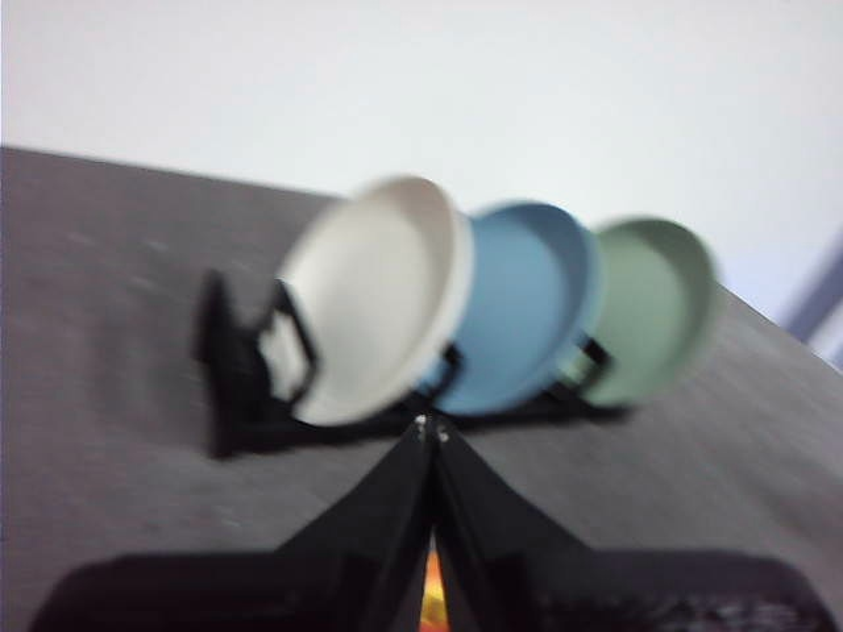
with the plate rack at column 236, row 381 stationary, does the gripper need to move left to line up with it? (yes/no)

yes

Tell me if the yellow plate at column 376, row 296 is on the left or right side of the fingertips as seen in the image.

left

